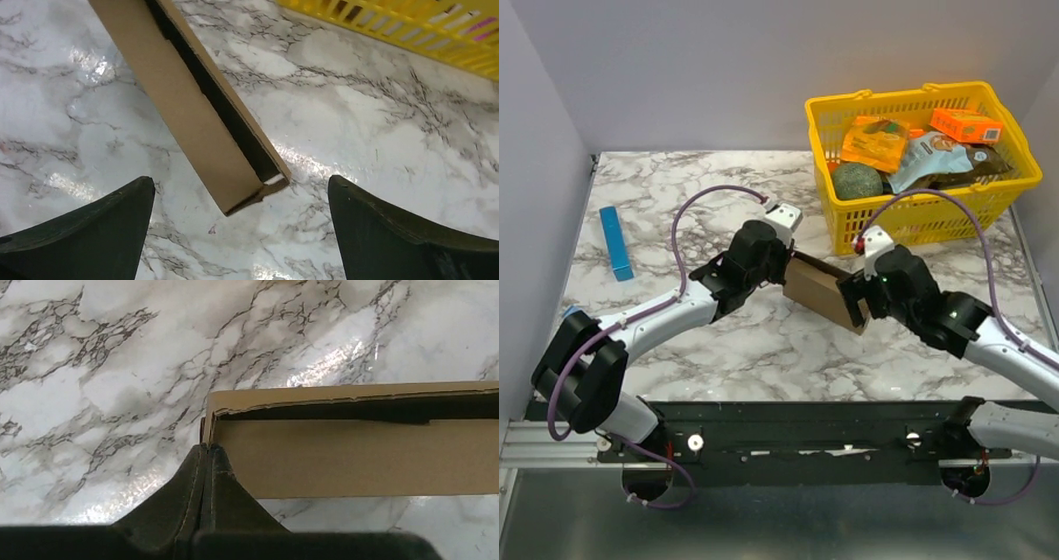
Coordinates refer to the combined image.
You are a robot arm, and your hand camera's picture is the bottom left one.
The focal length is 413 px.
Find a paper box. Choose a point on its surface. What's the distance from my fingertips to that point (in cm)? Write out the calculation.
Where the fingertips would meet: pixel (208, 456), depth: about 14.9 cm
Paper box: pixel (382, 454), depth: about 15.6 cm
Ahead = object depth - fingertip depth = 15.6 - 14.9 = 0.7 cm
Right of the fingertips: about 6.6 cm
Down from the fingertips: about 0.0 cm
Distance = sqrt(ahead^2 + right^2 + down^2) = sqrt(0.7^2 + 6.6^2 + 0.0^2) = 6.6 cm
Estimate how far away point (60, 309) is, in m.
0.296
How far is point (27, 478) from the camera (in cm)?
27.2
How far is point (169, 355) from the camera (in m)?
0.295
